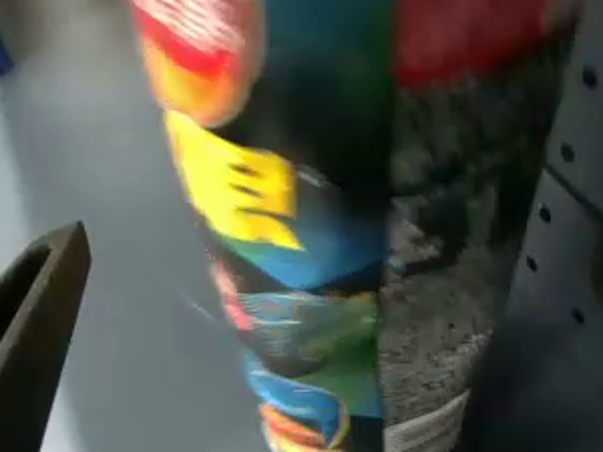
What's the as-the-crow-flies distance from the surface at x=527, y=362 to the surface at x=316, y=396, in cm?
about 11.3 cm
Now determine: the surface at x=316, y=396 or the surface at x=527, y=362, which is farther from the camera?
the surface at x=527, y=362
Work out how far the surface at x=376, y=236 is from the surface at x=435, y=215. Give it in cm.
about 1.0 cm
